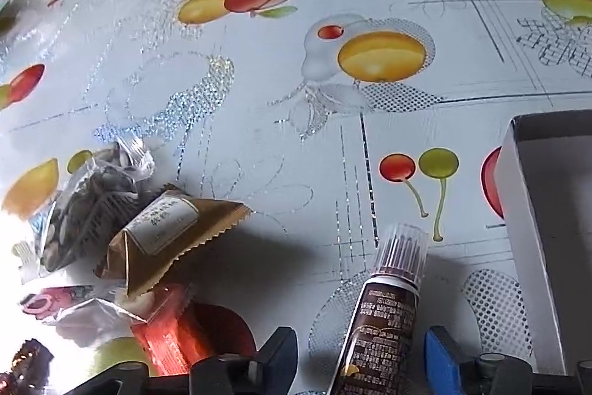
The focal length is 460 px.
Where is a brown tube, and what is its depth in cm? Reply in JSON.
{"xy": [373, 359], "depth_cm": 15.4}
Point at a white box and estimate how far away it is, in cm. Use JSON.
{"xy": [529, 249], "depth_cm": 15.9}
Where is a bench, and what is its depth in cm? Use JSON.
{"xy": [290, 65], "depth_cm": 27.1}
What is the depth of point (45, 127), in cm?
27.2
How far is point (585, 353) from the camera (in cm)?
15.8
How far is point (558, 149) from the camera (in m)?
0.183
